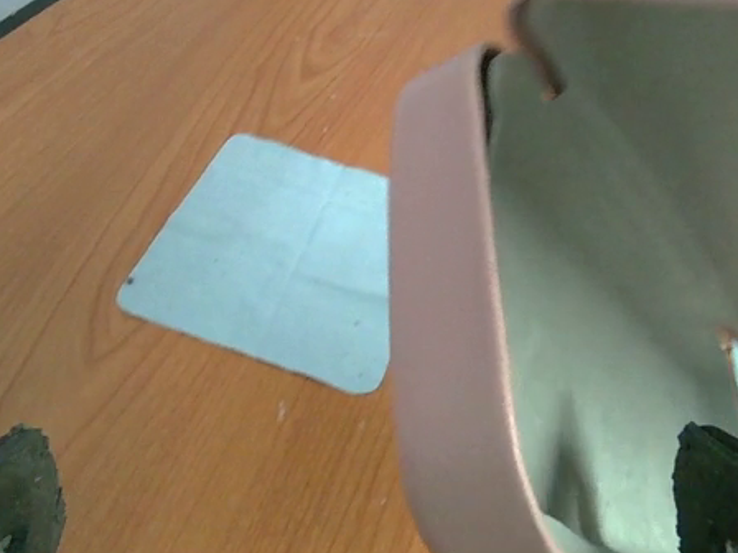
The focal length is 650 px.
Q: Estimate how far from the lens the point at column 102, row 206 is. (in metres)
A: 0.341 metres
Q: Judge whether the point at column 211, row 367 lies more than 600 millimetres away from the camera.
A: nope
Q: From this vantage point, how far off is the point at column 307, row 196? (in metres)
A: 0.367 metres
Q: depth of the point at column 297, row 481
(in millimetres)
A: 271 millimetres
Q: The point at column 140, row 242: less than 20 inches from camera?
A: yep
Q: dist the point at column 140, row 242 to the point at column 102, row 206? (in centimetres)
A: 3.4 centimetres
